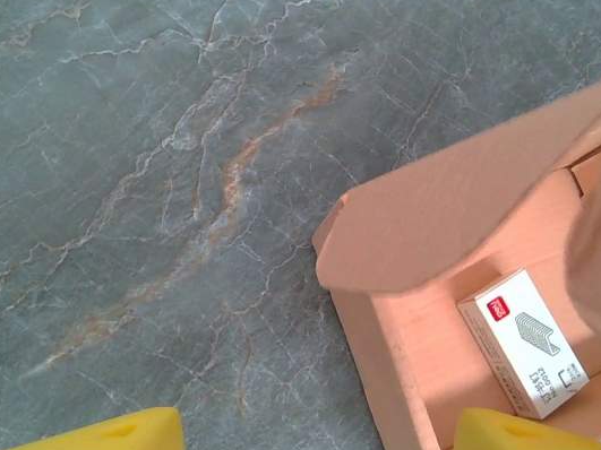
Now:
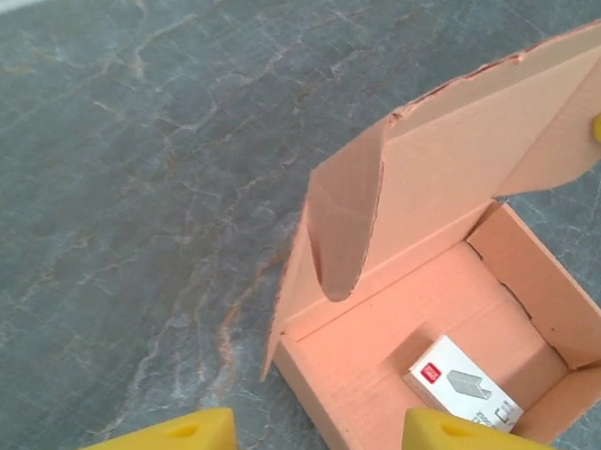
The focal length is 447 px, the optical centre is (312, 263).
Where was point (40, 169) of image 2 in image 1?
out of view
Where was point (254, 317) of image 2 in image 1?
[274, 162]
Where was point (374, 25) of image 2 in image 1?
out of view
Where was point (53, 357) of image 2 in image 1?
[11, 144]
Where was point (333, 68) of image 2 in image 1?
out of view
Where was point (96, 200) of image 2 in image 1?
out of view
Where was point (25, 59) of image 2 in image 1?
out of view
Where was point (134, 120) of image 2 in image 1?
out of view
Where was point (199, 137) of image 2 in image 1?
out of view
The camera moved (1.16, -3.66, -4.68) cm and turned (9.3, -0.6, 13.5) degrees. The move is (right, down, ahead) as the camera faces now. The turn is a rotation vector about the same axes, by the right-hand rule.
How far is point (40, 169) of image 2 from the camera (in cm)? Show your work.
In image 1: out of view, so can't triangulate
Depth by eye: about 25.6 cm
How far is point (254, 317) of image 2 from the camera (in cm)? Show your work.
In image 1: (274, 162)
Lens distortion: small
Corrected for the turn = (274, 162) rotated by (-9.3, 0.6, -13.5) degrees = (266, 246)
Disparity in y = 246 - 317 = -71 px
Pixels from centre = 246 - 263 = -17 px
Depth = (focal length * move down - pixels from centre * move ahead) / disparity = (447 * (-3.66) - (-17) * (-4.68)) / (-71) = (-1636.02 - 79.56) / (-71) = -1715.58 / (-71) = 24.2 cm
